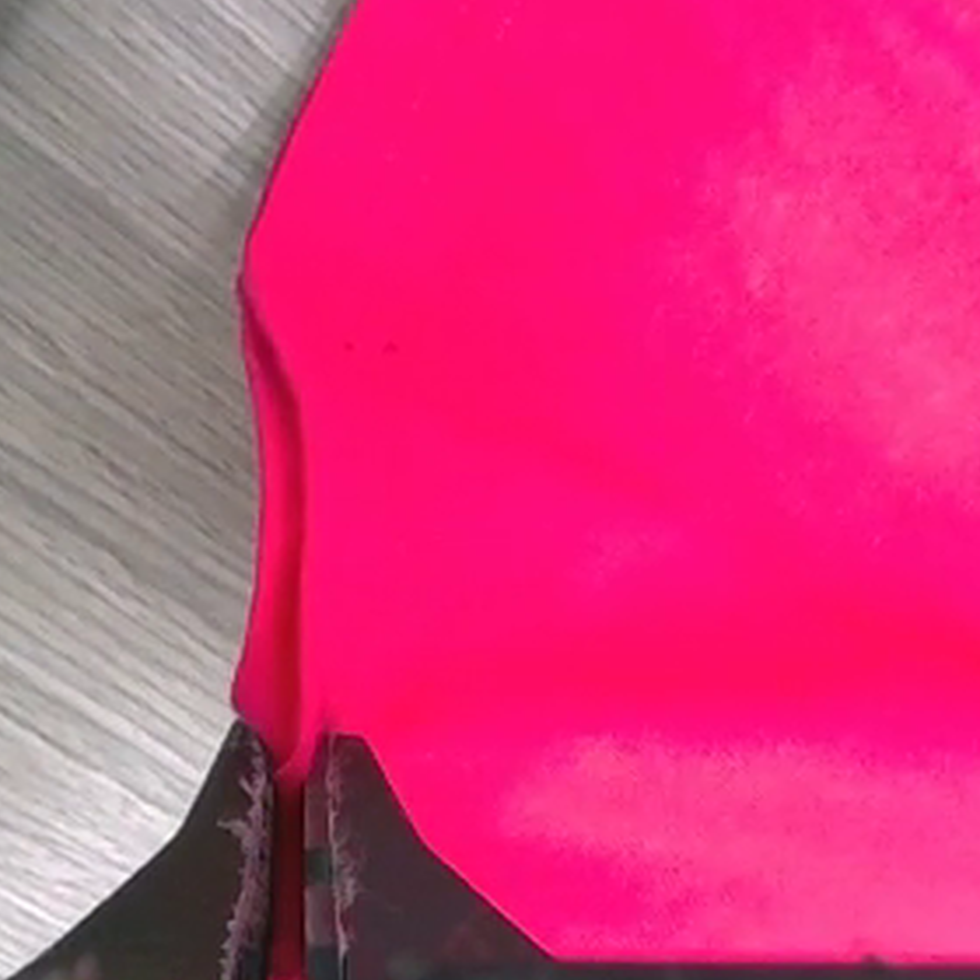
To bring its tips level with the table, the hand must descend seven centimetres.
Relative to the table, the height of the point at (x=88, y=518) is zero centimetres.
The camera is twenty centimetres above the table.
